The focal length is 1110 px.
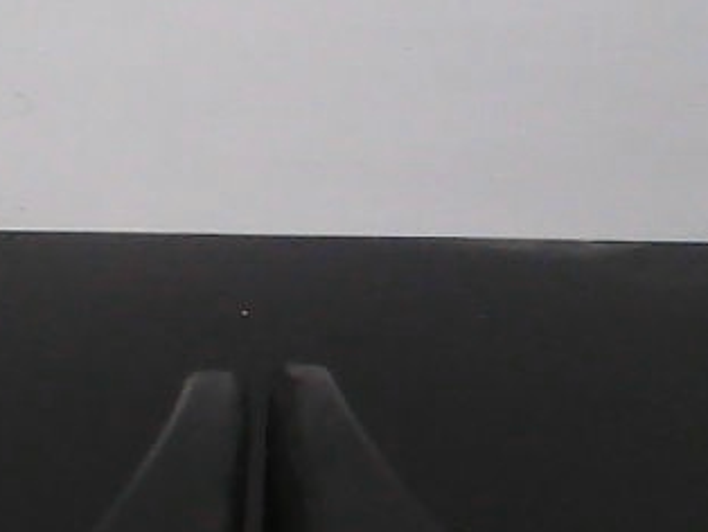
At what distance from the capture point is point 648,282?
2.729ft

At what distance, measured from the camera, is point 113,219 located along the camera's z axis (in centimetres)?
88.2

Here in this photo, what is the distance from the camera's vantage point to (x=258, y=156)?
860 millimetres

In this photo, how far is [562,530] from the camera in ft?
1.906

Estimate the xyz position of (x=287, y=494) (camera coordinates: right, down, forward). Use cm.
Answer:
(-0.6, 2.0, 9.9)

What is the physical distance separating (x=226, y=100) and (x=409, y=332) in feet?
0.756

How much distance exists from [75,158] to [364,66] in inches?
9.31

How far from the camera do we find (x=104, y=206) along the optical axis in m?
0.878

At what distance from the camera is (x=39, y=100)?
83.6cm

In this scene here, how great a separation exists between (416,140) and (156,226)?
0.216 meters

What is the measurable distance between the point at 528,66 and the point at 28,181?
395mm

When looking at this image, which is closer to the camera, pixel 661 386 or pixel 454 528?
pixel 454 528

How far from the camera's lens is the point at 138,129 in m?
0.848

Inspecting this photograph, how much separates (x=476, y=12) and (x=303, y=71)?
133 mm

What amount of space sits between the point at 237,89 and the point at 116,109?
96mm

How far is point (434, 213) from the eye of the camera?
2.905 feet

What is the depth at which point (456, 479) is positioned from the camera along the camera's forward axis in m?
0.614

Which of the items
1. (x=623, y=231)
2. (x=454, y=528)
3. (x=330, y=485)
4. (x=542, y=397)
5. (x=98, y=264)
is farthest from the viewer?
(x=623, y=231)

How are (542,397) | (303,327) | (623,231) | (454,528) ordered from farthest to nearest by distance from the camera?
(623,231) → (303,327) → (542,397) → (454,528)

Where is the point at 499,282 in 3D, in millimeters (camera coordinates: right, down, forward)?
(104, 12, 823)

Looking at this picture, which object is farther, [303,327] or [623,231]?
[623,231]

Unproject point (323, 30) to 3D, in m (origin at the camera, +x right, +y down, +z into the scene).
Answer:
(-0.022, -0.173, 0.813)
